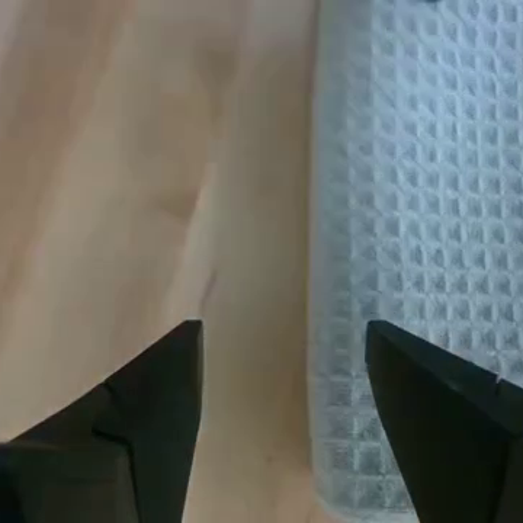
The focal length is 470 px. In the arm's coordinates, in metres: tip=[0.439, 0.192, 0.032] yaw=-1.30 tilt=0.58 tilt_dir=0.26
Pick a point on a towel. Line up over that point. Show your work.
Towel: at (487, 218)
Spot straight below the gripper: (284, 346)
Gap right in the picture ≈ 0.063 m
Gap up in the picture ≈ 0.040 m
Picture right, in the arm's axes = (cos(yaw), sin(yaw)) = (cos(-1.30), sin(-1.30)) = (0.267, -0.964)
Picture up, in the arm's axes = (-sin(yaw), cos(yaw)) = (0.964, 0.267)
Move = gap right × picture right + gap up × picture up = 0.063 × (0.267, -0.964) + 0.040 × (0.964, 0.267) = (0.055, -0.050) m
Target = tip + move = (0.439, 0.192) + (0.055, -0.050) = (0.494, 0.142) m
Distance to move = √(0.055² + (-0.050)²) = 0.074 m
Already lined up (within 0.02 m)? 0.074 ≥ 0.02, so no
